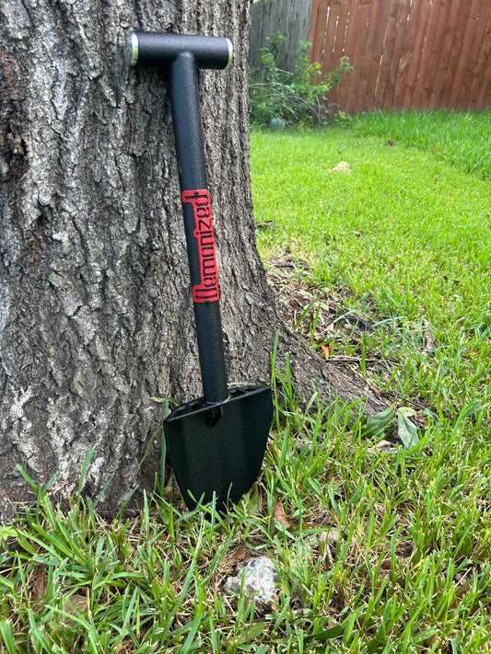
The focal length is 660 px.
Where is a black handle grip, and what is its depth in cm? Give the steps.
Location: (197, 223)
Opposite edges: (181, 55), (216, 400)
Size in the image = √((216 − 181)² + (400 − 55)²) = 347 px
Physical size ≈ 43.1 cm
Depth = focal length × physical size ÷ size in the image = 660 × 43.1 ÷ 347 = 82.0 cm
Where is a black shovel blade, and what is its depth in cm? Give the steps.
Location: (219, 444)
Opposite edges: (183, 499), (259, 386)
Size in the image = √((259 − 183)² + (499 − 386)²) = 136 px
Physical size ≈ 18.3 cm
Depth = focal length × physical size ÷ size in the image = 660 × 18.3 ÷ 136 = 88.8 cm
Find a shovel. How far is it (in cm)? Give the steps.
Location: (221, 411)
Opposite edges: (177, 36), (225, 507)
Size in the image = √((225 − 177)² + (507 − 36)²) = 473 px
Physical size ≈ 61.2 cm
Depth = focal length × physical size ÷ size in the image = 660 × 61.2 ÷ 473 = 85.4 cm
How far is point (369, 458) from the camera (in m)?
0.98
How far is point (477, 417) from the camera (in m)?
1.03
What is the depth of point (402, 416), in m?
1.04
